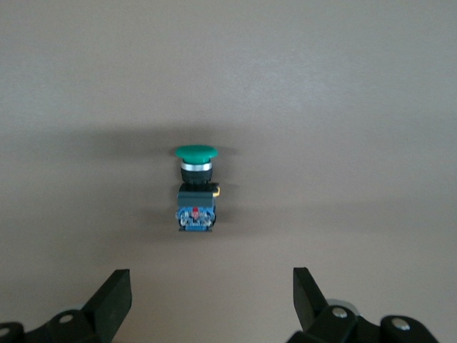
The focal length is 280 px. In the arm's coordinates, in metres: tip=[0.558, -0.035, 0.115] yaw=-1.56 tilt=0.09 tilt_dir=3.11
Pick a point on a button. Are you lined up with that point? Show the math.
Button: pixel (194, 190)
Spot straight below the gripper: (219, 205)
Error right in the image ≈ -0.022 m
Error up in the image ≈ 0.024 m
Image right, in the arm's axes = (cos(yaw), sin(yaw)) = (cos(-1.56), sin(-1.56)) = (0.011, -1.000)
Image up, in the arm's axes = (-sin(yaw), cos(yaw)) = (1.000, 0.011)
Move = error right × image right + error up × image up = -0.022 × (0.011, -1.000) + 0.024 × (1.000, 0.011) = (0.024, 0.022) m
New position = tip + move = (0.558, -0.035) + (0.024, 0.022) = (0.582, -0.013) m
Distance to move = √(0.024² + 0.022²) = 0.033 m
Lined up (within 0.02 m)? 0.033 ≥ 0.02, so no
